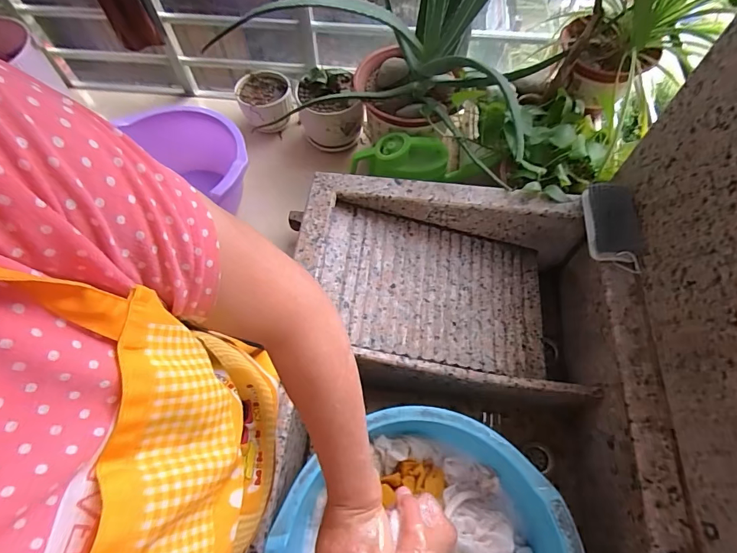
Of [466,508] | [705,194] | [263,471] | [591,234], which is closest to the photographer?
[263,471]

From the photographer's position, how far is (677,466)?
50.7cm

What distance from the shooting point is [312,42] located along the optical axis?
100.6 centimetres

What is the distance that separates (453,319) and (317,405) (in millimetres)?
385

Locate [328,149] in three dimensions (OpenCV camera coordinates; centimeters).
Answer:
(-10.5, -33.0, 104.9)

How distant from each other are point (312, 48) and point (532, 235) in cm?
72.9

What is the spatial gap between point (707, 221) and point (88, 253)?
631 millimetres

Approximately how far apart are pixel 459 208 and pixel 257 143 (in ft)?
2.148

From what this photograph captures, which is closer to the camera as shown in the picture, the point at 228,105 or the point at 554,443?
the point at 554,443

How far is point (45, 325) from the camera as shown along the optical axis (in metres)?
0.180

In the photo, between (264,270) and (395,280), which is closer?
(264,270)

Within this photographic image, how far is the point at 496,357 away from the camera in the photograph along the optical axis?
68.5cm

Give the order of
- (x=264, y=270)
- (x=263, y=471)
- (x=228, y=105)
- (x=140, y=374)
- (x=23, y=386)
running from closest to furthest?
1. (x=23, y=386)
2. (x=140, y=374)
3. (x=264, y=270)
4. (x=263, y=471)
5. (x=228, y=105)

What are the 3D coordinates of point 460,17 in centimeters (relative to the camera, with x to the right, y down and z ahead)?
(16.5, -46.3, 72.3)

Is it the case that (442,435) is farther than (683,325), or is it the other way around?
(442,435)

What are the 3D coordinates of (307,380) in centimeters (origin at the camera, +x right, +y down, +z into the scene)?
(-5.2, 8.8, 34.4)

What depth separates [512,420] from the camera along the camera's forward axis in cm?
75.3

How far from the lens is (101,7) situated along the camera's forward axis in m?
0.988

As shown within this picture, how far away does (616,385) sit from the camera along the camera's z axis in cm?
61.2

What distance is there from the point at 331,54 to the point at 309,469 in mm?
955

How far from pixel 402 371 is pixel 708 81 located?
568mm

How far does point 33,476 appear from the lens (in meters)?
0.175

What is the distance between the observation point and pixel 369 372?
669 millimetres
